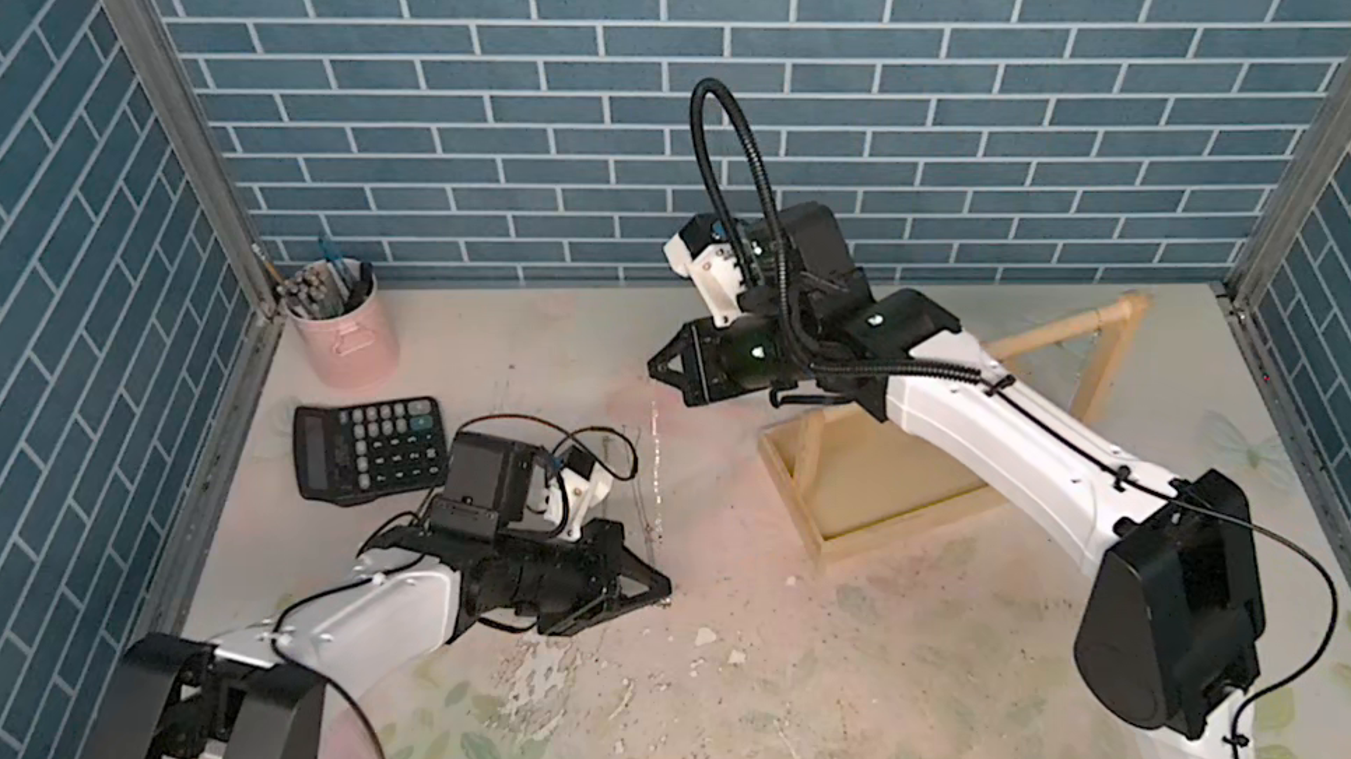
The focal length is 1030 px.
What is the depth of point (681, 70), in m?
1.040
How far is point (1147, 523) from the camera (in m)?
0.552
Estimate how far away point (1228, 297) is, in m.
1.266
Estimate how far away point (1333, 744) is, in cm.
89.8
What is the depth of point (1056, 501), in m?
0.584
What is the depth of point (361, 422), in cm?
108.0
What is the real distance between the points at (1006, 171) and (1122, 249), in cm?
20.3
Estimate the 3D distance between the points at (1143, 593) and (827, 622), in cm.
46.9
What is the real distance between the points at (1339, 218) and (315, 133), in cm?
109.3
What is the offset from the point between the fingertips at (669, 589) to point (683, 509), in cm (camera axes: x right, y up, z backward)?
0.6, 4.7, -16.6
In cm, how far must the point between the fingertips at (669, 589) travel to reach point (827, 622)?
17.5
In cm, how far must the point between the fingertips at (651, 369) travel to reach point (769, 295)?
18.2
